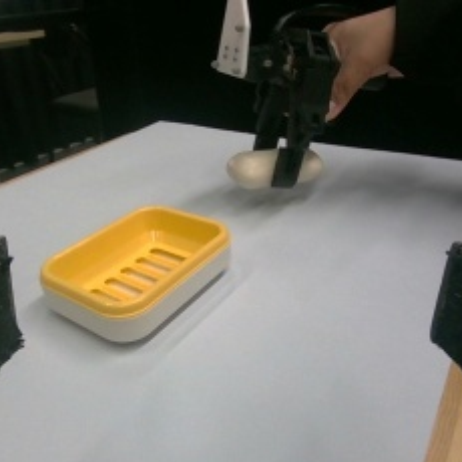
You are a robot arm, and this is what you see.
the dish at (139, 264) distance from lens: 34.6 cm
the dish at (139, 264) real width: 13.5 cm
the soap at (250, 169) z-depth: 41.0 cm
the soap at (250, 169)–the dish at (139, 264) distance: 14.5 cm
